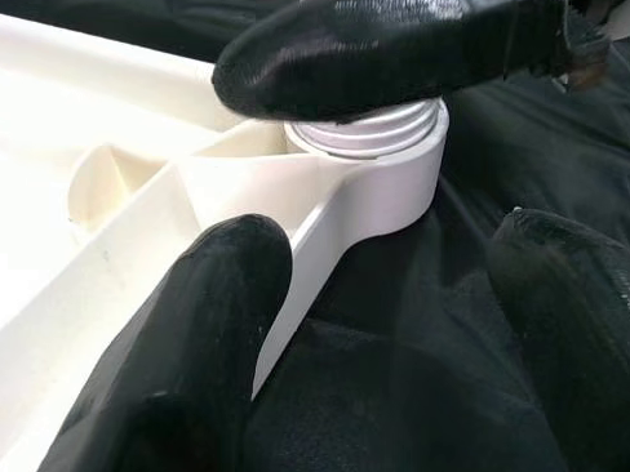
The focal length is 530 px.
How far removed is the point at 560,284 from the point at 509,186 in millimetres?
148

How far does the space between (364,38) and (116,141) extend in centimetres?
14.1

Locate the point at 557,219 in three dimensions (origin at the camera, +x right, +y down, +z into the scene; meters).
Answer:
(0.040, -0.003, 0.085)

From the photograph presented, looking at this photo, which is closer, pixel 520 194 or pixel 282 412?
pixel 282 412

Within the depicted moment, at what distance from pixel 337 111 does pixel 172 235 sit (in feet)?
0.29

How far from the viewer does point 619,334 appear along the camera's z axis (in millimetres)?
61

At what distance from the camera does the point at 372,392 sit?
15.7 centimetres

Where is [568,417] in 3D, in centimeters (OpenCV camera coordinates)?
(3.3, 2.4, 6.9)

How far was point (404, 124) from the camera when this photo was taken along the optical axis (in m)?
0.16

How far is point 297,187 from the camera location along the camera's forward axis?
16.8 centimetres

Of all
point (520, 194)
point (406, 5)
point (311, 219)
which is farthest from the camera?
point (520, 194)

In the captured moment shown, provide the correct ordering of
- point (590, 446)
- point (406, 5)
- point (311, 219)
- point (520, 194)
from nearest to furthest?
point (590, 446) < point (406, 5) < point (311, 219) < point (520, 194)

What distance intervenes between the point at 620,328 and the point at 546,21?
6.5 cm

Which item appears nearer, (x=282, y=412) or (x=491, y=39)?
(x=491, y=39)

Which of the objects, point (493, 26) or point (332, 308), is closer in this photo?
point (493, 26)

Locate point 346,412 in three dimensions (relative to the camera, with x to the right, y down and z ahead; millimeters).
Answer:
(9, 50, 154)

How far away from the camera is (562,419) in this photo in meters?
0.07

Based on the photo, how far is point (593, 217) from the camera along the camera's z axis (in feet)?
0.65

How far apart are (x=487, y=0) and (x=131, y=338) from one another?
0.268ft

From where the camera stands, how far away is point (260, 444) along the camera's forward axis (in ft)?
0.49

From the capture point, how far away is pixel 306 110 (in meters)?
0.10

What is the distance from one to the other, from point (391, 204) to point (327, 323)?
0.04 m

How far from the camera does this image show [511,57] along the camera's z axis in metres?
0.10
